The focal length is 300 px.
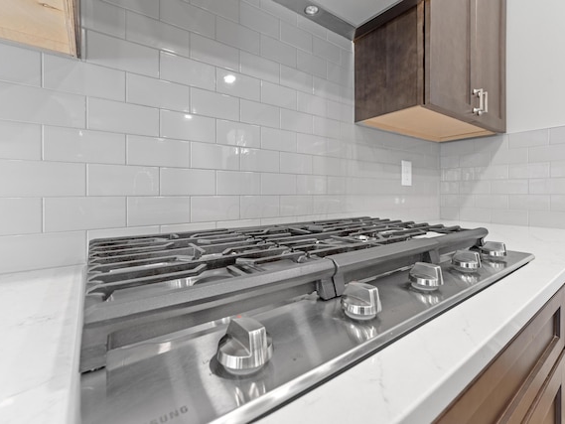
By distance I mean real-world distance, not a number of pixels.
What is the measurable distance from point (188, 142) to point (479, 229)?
3.02 feet

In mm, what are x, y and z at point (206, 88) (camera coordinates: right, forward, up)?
(-245, 957, 395)

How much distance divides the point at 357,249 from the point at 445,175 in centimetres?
161

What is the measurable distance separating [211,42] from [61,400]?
1.00 metres

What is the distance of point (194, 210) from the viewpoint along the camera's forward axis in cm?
94

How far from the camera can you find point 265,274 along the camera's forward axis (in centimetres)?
42

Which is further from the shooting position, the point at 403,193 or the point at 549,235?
the point at 403,193

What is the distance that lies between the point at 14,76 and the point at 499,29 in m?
2.10

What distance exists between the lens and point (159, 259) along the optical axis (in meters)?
0.54

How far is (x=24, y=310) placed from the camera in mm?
474

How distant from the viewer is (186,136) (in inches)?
36.3

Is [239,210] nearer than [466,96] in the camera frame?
Yes

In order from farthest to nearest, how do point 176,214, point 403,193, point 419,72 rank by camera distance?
point 403,193, point 419,72, point 176,214

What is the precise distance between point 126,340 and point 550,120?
2023 mm

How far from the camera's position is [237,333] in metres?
0.31

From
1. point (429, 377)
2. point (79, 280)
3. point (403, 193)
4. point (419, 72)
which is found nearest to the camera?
point (429, 377)

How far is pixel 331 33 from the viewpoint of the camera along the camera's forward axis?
1.31 metres

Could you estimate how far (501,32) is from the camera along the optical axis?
159 cm

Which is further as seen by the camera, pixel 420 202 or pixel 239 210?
pixel 420 202

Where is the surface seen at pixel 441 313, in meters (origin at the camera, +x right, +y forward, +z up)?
(0.24, 0.45, -0.15)

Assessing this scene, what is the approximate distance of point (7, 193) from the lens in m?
0.69

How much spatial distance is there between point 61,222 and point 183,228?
30 cm

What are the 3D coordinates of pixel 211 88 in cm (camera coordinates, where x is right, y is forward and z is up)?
(-23, 97, 40)
